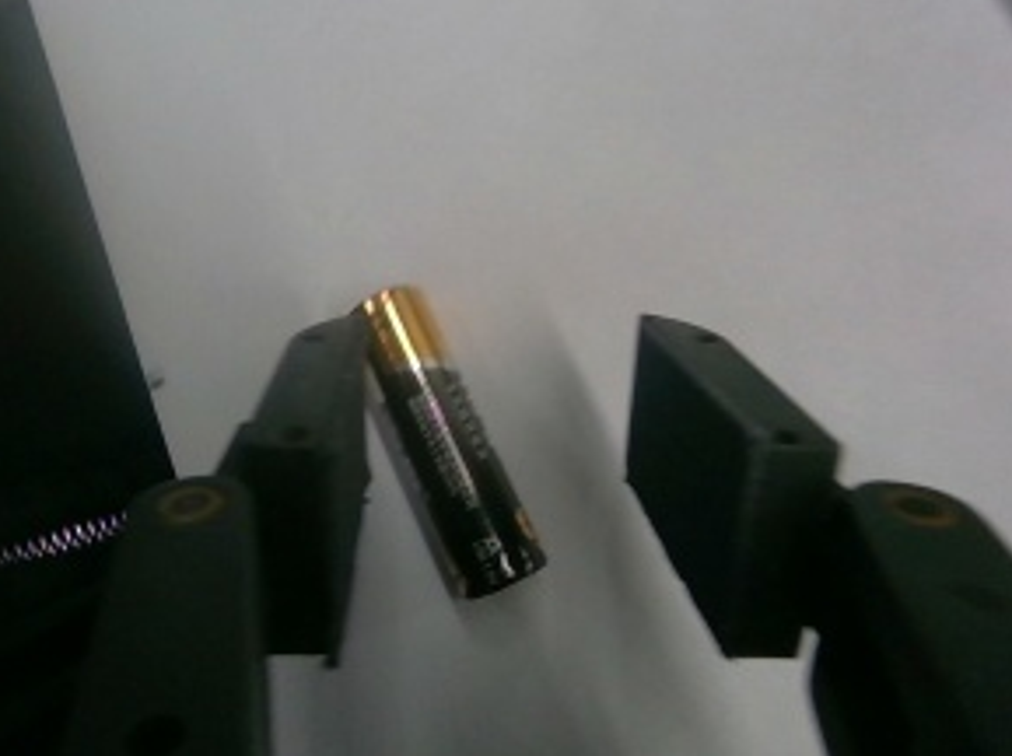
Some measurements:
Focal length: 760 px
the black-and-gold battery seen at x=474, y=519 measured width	0.012 m
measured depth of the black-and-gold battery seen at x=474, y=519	0.117 m
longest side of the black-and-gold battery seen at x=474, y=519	0.050 m
